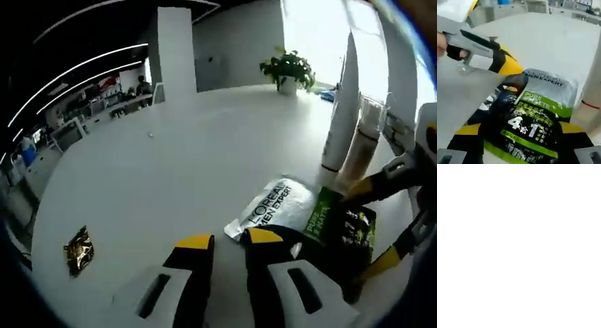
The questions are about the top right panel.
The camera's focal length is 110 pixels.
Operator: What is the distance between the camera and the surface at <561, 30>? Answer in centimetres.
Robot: I'd say 43.7 centimetres.
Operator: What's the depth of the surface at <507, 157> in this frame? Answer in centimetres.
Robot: Somewhere near 9.7 centimetres.
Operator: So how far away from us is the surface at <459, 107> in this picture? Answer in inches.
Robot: Its depth is about 5.8 inches.
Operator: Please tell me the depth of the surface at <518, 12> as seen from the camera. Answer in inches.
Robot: The surface at <518, 12> sits about 85.3 inches away.
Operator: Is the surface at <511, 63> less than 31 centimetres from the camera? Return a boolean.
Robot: True
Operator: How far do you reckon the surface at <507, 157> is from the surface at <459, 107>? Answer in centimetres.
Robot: That's roughly 9.9 centimetres.
